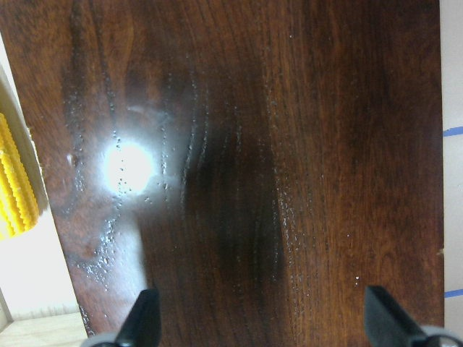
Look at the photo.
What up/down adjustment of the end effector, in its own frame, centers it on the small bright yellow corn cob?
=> Up by 2.3 centimetres.
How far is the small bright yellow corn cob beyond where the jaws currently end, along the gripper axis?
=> Approximately 10.8 centimetres.
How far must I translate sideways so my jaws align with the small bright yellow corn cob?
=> Left by 18.5 centimetres.
